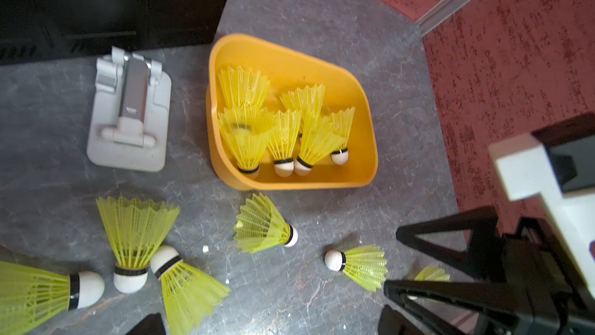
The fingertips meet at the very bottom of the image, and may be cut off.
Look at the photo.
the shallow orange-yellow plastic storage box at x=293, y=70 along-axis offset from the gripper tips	28.3 centimetres
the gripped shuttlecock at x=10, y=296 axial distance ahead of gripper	4.2 centimetres
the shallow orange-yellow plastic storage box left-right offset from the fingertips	3.0 centimetres right
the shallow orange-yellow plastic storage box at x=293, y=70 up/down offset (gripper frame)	9.1 centimetres up
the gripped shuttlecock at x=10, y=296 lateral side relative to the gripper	left
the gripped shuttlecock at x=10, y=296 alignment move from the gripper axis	17.2 centimetres left, then 3.5 centimetres down
